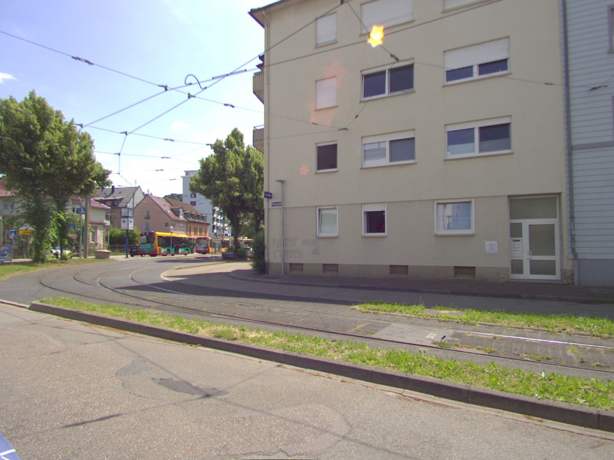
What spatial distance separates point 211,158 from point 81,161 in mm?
18953

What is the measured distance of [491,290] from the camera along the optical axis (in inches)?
534

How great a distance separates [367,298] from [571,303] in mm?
5936

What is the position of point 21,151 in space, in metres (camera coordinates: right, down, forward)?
(-18.24, -4.85, 23.20)

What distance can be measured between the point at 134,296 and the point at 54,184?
1919cm

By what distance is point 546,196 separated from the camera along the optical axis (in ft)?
49.0

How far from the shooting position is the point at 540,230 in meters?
15.1

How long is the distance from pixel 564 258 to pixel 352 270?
7815mm

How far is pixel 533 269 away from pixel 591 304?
3.56 m

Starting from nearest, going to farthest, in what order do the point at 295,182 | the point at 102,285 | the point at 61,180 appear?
1. the point at 102,285
2. the point at 295,182
3. the point at 61,180

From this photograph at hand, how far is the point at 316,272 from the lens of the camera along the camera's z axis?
59.8ft

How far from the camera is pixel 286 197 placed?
19.0 metres

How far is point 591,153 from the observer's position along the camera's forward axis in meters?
14.0

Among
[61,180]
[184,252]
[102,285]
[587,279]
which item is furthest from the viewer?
[184,252]

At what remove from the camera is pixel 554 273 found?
14894 mm

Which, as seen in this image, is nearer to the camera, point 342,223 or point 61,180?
point 342,223

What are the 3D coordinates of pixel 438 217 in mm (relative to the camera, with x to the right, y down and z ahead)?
(5382, -512, 16239)

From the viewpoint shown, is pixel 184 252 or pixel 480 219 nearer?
pixel 480 219

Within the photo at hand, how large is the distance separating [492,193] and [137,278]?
16565 mm

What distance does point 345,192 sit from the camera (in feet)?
58.1

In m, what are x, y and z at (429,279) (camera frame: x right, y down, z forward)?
(5.00, 1.98, 16.08)

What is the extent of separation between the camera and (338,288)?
1511 cm

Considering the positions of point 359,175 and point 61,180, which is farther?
point 61,180
